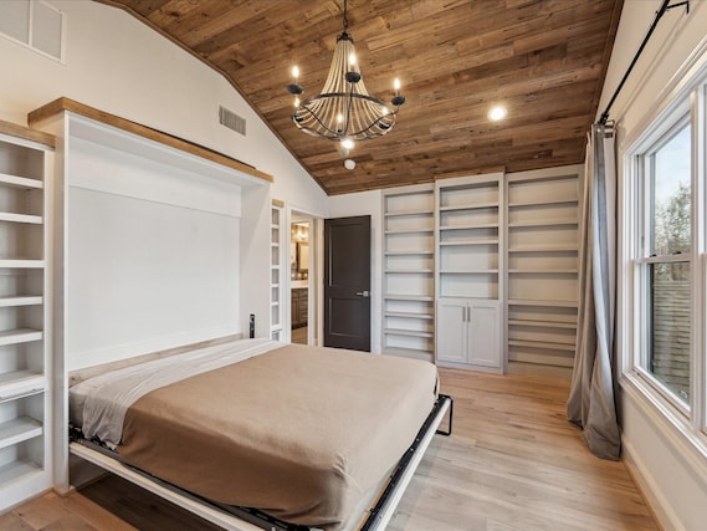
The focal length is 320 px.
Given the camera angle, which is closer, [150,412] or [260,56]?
[150,412]

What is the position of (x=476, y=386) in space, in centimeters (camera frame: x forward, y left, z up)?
(363, -142, -138)

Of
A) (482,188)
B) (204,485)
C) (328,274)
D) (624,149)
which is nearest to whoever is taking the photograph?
(204,485)

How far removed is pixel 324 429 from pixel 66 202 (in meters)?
1.97

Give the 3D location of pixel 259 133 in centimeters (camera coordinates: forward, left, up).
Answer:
(396, 112, 159)

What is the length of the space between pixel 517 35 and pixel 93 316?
13.0 feet

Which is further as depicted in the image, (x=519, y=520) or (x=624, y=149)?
(x=624, y=149)

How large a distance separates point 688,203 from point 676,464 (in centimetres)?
131

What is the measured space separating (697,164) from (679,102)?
0.37 metres

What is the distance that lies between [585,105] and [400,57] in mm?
1866

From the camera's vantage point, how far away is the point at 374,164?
14.6 ft

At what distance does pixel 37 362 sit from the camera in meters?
2.04

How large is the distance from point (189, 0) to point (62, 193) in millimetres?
1867

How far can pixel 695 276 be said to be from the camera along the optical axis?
4.67ft

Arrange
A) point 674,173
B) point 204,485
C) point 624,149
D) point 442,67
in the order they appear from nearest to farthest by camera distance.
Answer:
point 204,485 < point 674,173 < point 624,149 < point 442,67

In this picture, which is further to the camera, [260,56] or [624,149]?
[260,56]

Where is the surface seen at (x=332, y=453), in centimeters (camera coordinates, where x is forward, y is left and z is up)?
(128, 8, -74)

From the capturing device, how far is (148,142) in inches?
96.4

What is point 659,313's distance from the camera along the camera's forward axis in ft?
6.64

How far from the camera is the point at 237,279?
3.63 m

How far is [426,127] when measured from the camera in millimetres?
3685

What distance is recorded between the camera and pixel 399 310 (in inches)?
193

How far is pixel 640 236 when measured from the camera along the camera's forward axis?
2.22m
